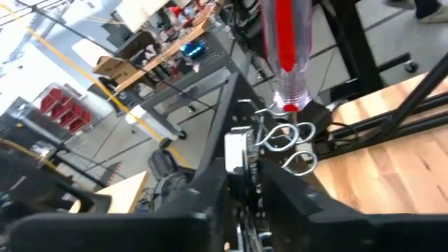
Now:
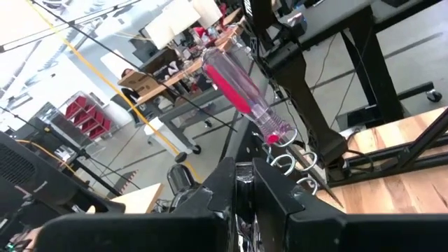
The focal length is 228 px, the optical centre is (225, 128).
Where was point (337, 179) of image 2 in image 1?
[323, 152]
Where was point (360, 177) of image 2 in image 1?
[346, 148]
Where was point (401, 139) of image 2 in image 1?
[384, 108]
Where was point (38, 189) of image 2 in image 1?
[14, 187]
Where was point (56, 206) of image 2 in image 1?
[35, 204]
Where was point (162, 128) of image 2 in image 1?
[145, 116]
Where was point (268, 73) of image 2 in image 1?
[247, 44]
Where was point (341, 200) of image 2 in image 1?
[328, 173]
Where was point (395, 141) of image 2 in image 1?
[378, 110]
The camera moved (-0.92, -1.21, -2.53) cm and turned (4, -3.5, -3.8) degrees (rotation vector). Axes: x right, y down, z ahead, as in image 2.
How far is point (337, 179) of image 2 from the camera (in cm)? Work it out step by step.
Match in image 1: (323, 152)
Lens distortion: small
With the camera's turn undone = (323, 152) rotated by (-4, 3.5, 3.8) degrees = (339, 176)
Parallax in y = 176 - 179 = -3 px, too small to triangulate
Depth ≈ 60.4 cm
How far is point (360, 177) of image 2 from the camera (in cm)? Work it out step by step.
Match in image 1: (346, 148)
Lens distortion: small
With the camera's turn undone = (346, 148) rotated by (-4, 3.5, 3.8) degrees = (364, 174)
Parallax in x = 364 - 360 = 4 px, too small to triangulate
Depth ≈ 57.7 cm
